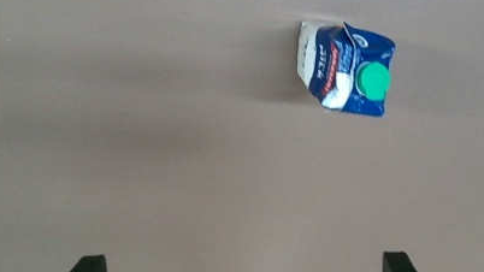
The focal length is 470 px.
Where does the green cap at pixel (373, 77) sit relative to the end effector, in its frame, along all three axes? Right by 10.5 centimetres, then up by 4.0 centimetres, then forward by 28.0 centimetres.
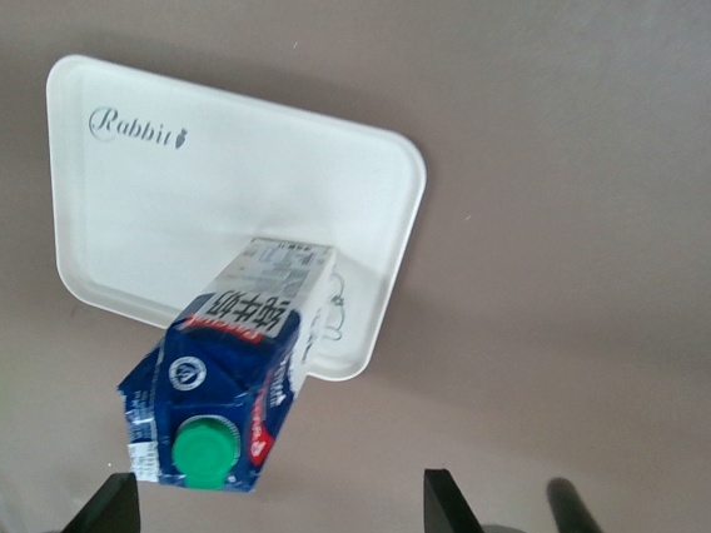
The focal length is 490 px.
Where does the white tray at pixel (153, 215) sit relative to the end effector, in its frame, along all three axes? Left by 12.4 centimetres, then up by 10.4 centimetres, then forward by 26.5 centimetres.
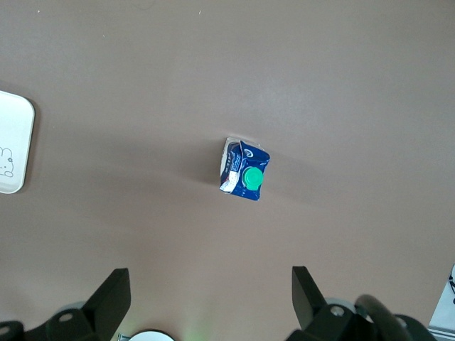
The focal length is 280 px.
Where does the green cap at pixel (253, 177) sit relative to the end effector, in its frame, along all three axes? Right by 5.1 centimetres, then up by 2.0 centimetres, then forward by 26.6 centimetres.
